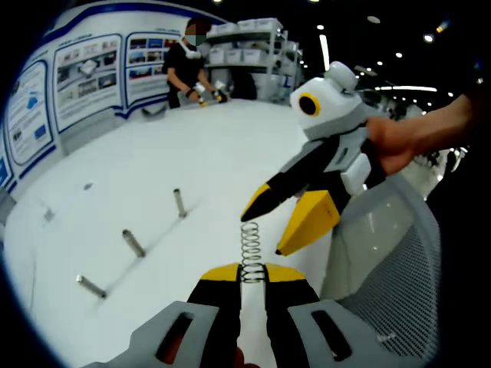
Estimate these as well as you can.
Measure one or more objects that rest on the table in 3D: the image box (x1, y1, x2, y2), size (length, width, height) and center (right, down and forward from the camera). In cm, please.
- metal cylinder: [122, 229, 146, 258], [1.5, 0.8, 5.7], [-16.1, 8.8, 18.3] cm

